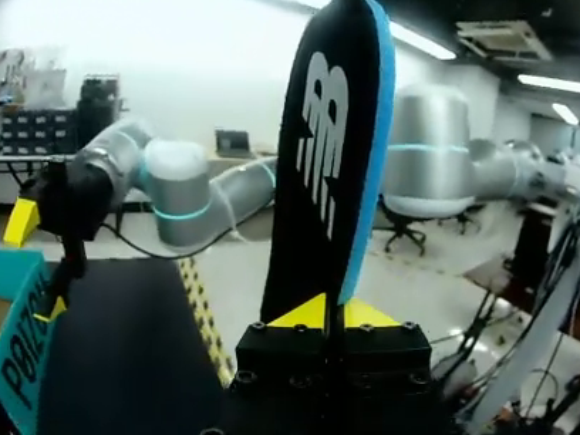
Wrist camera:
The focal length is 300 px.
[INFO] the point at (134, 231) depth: 265.2 centimetres
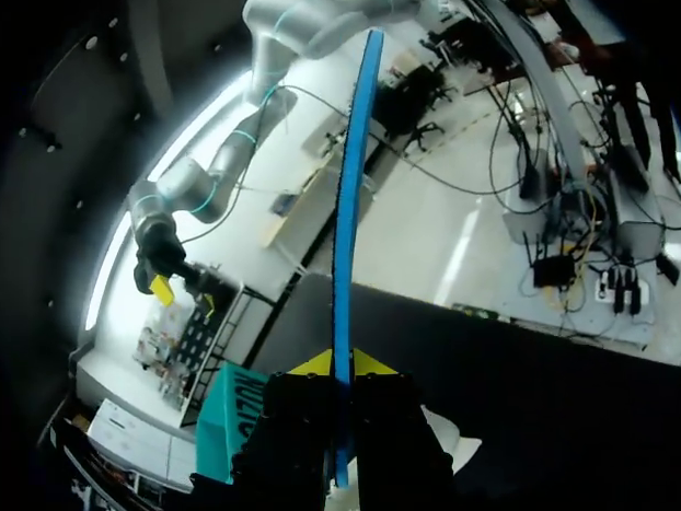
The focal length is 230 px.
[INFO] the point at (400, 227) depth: 202.4 centimetres
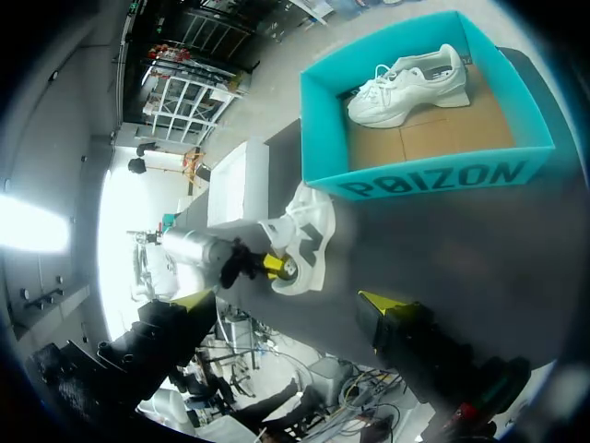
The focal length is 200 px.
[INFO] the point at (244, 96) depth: 283.8 centimetres
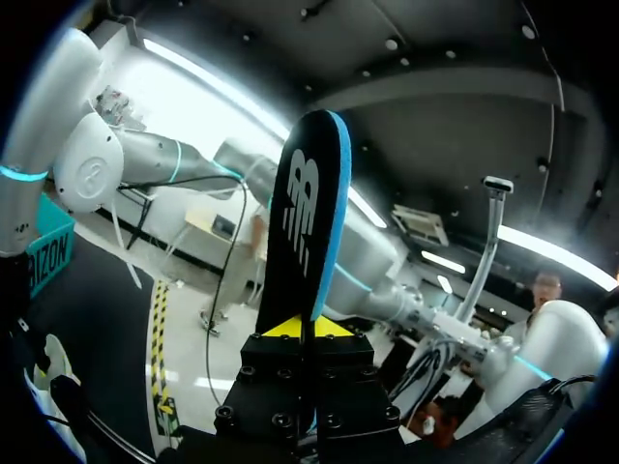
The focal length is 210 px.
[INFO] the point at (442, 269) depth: 511.5 centimetres
